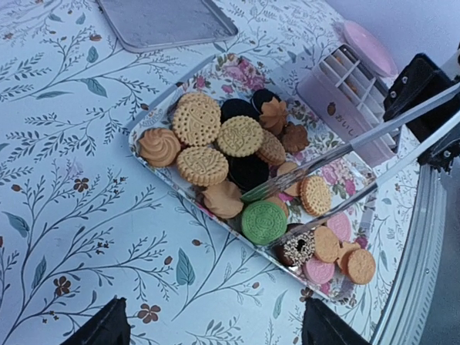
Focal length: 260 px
> Looking at the picture, would you say the green cookie at (264, 221) is left or right of the shallow metal tin at (154, 25)?
right
> With the tray at (230, 76) as the goal, is the required motion of the shallow metal tin at (154, 25) to the left or to the right in the image?
right
> In image coordinates, must the green cookie at (264, 221) move up or down to reach the tray at (230, 76)?
up
> Toward the shallow metal tin at (154, 25), does the green cookie at (264, 221) need to move up or down in the image?
up
